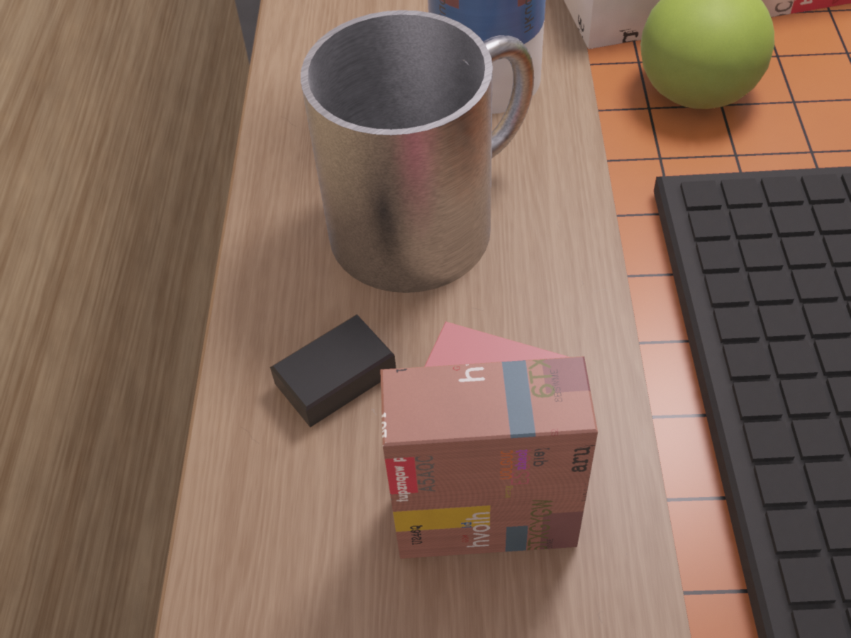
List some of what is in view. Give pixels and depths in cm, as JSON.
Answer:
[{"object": "mug", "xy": [415, 176], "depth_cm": 40.6}, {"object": "box", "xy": [488, 455], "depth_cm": 32.4}]

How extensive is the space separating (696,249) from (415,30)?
0.159 meters

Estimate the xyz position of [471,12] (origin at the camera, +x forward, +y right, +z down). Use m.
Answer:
(0.486, 0.022, -0.149)

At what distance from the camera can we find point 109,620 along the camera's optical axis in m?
0.975

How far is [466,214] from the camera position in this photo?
1.439ft

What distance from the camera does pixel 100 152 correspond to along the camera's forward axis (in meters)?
0.982

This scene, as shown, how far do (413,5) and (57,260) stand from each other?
43.7 cm

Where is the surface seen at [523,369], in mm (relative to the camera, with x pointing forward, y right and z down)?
(330, 32, 17)

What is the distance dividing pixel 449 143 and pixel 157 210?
830mm

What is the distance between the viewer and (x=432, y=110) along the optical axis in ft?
1.548

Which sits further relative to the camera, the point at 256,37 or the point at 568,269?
the point at 256,37

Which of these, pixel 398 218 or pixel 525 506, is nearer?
pixel 525 506

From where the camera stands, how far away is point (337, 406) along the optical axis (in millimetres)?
424

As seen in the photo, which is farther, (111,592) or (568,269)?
(111,592)

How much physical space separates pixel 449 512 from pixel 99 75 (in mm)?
775

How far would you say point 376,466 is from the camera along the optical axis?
0.410m

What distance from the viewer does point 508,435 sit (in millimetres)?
316

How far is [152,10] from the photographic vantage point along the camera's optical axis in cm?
116.3
